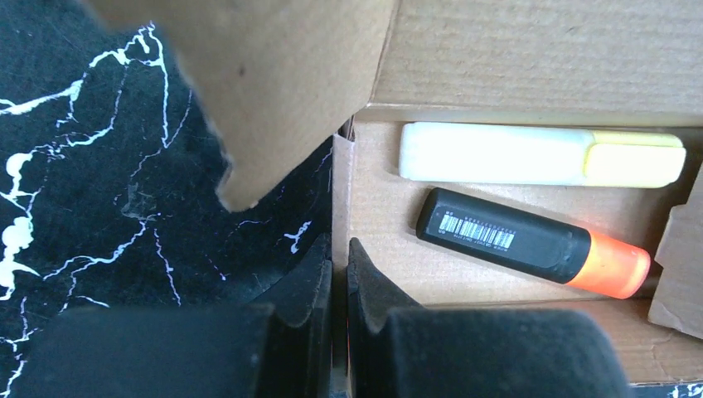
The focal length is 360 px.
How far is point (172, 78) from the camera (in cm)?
12.5
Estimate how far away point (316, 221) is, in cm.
15.7
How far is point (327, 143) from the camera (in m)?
0.146
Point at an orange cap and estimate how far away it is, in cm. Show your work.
Pixel: (611, 275)
Opposite edges: (601, 292), (620, 241)
Apparent span = √((620 − 601)² + (292 − 241)²) = 54 px
Real span ≈ 2.5 cm
Depth = focal length × real span ÷ apparent span = 360 × 2.5 ÷ 54 = 16.7 cm
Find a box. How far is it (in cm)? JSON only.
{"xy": [593, 45], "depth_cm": 12.6}
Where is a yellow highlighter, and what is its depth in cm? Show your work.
Pixel: (453, 152)
Opposite edges: (400, 150), (683, 162)
Apparent span = √((683 − 400)² + (162 − 150)²) = 283 px
Real span ≈ 12.0 cm
Depth = focal length × real span ÷ apparent span = 360 × 12.0 ÷ 283 = 15.3 cm
